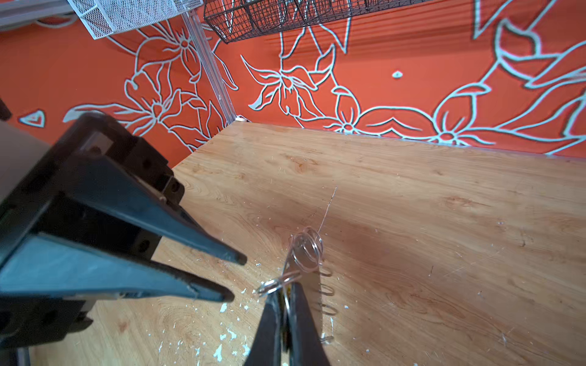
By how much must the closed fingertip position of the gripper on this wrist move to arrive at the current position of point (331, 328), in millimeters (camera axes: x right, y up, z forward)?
(60, -132, 170)

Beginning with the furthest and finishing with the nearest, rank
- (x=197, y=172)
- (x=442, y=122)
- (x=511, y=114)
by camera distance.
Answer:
(x=197, y=172), (x=442, y=122), (x=511, y=114)

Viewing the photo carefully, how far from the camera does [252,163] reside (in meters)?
0.59

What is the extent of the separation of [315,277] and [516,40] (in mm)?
487

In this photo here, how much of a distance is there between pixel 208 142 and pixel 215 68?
0.27 m

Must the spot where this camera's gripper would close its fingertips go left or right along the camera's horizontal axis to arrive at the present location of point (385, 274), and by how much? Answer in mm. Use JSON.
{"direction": "right", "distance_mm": 144}

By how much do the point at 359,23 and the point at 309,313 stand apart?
53.2 centimetres

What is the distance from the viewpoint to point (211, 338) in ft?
0.95

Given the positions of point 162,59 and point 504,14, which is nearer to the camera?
point 504,14

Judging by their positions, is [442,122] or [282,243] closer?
[282,243]

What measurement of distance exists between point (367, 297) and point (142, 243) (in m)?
0.28

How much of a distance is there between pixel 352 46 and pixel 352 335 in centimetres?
52.2

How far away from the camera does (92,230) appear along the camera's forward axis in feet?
0.34

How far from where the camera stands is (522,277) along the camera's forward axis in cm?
25.5

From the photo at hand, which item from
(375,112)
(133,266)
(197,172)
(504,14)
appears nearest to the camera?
(133,266)

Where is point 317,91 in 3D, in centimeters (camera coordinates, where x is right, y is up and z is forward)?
(9.1, 23.1, 59.4)

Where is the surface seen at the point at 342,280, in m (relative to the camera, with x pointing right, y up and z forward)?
(0.083, -0.143, 0.304)

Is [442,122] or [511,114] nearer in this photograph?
[511,114]

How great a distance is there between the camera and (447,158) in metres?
0.42

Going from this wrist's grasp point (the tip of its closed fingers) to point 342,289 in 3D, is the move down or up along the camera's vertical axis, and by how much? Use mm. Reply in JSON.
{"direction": "down", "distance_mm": 101}

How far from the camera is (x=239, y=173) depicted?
0.57 m

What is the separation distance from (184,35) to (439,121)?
0.80 meters

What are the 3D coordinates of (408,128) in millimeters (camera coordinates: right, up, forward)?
(304, 113, 509)

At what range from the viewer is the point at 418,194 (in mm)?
379

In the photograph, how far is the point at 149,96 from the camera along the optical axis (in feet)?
2.11

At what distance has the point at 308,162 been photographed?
1.740 ft

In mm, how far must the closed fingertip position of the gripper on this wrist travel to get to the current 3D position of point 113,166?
97
